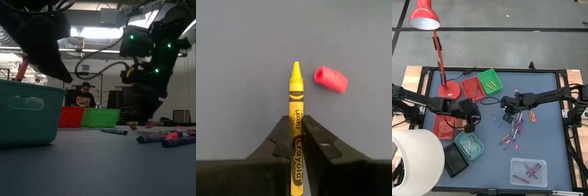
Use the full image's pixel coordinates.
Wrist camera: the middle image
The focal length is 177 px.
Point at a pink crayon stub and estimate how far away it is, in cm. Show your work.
Position in the image: (330, 80)
Opposite edges: (327, 89), (334, 69)
Apparent size = √((334 - 327)² + (89 - 69)²) = 21 px
Actual size ≈ 1.4 cm
Distance from the camera = focal length · actual size / apparent size = 177 · 1.4 / 21 = 11.8 cm
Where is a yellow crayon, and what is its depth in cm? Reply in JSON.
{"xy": [295, 95], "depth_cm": 10.3}
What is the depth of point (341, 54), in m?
0.13
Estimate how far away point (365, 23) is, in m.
0.13
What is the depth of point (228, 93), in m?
0.12
